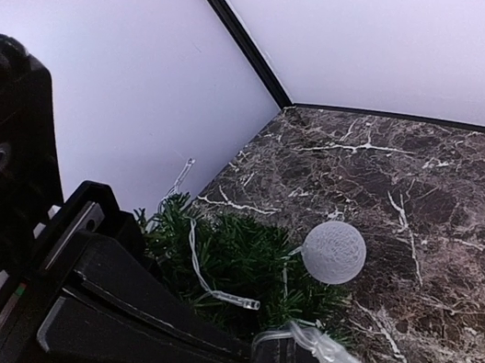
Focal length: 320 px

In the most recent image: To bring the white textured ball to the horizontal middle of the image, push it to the left.
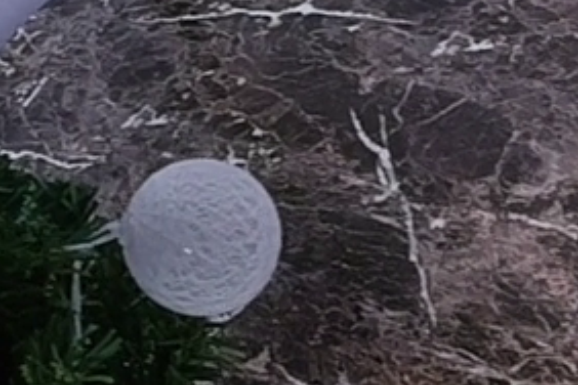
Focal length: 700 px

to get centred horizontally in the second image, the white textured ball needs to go right.
